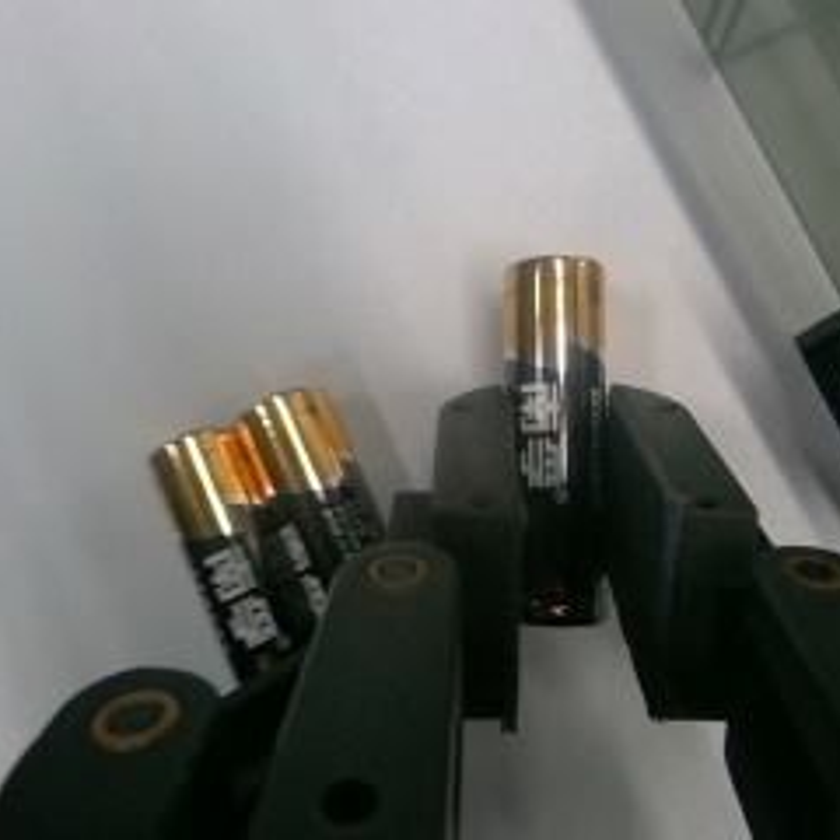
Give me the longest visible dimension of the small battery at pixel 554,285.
approx. 4.3 centimeters
